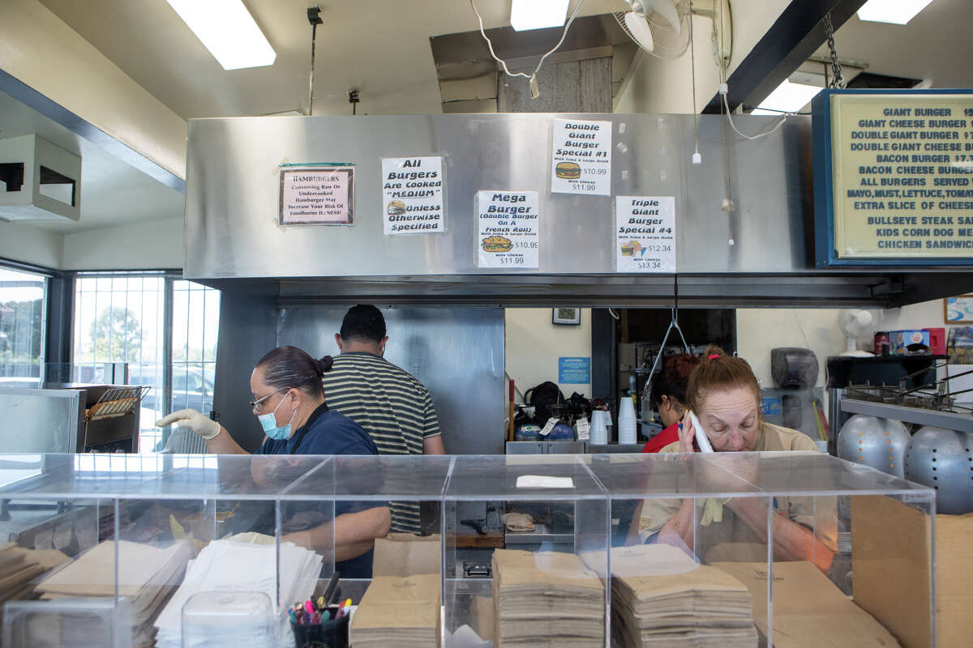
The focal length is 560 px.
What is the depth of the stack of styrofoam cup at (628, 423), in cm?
375.2
